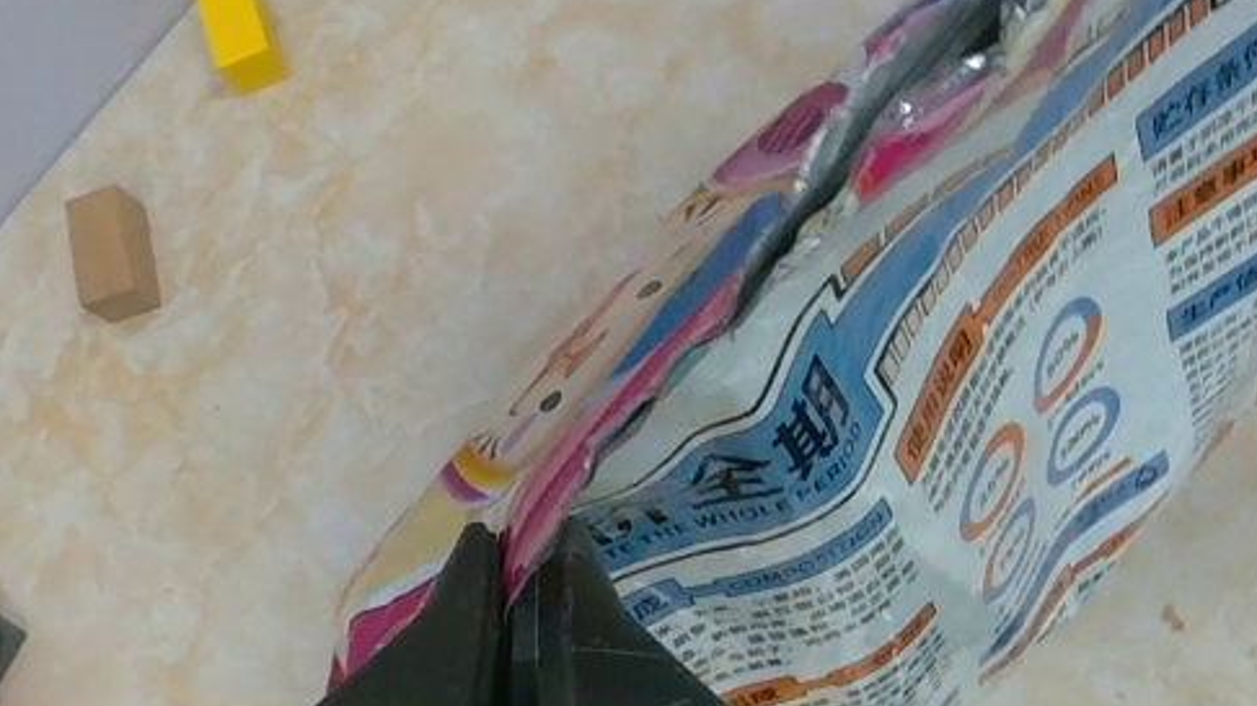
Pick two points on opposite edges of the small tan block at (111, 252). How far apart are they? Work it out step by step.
Actual span ~ 5.6 cm
Opposite edges: (101, 188), (122, 319)
Span in the image = sqrt((122 - 101)**2 + (319 - 188)**2) = 133 px
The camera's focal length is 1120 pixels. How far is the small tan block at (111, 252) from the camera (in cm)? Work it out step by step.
Distance = focal length * actual span / span in the image = 1120 * 5.6 / 133 = 47.2 cm
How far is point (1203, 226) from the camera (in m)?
0.211
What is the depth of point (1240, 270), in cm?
22.4
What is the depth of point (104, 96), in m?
0.516
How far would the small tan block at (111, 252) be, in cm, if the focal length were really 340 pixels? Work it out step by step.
Distance = focal length * actual span / span in the image = 340 * 5.6 / 133 = 14.3 cm
